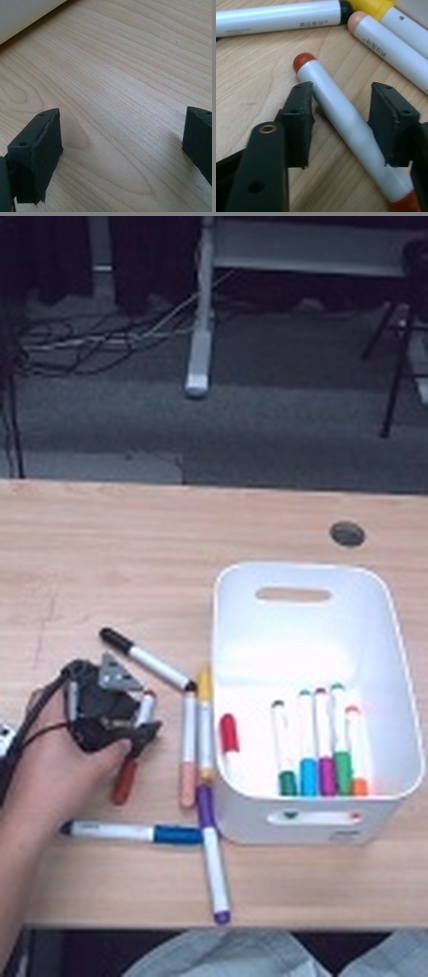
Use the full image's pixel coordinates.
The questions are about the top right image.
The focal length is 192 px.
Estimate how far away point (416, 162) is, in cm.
7.3
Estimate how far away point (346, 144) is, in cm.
10.6
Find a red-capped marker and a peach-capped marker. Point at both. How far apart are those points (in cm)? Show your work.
Red-capped marker: at (343, 120), depth ~ 9.9 cm
Peach-capped marker: at (426, 77), depth ~ 10.7 cm
Offset in the image plane ~ 5.3 cm
Depth offset = 10.7 - 9.9 = 0.8 cm
Straight-line distance = sqrt(offset in the image plane**2 + depth offset**2) = sqrt(5.3**2 + 0.8**2) = 5.4 cm
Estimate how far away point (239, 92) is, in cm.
11.4
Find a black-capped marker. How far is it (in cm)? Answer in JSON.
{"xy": [243, 19], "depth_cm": 11.5}
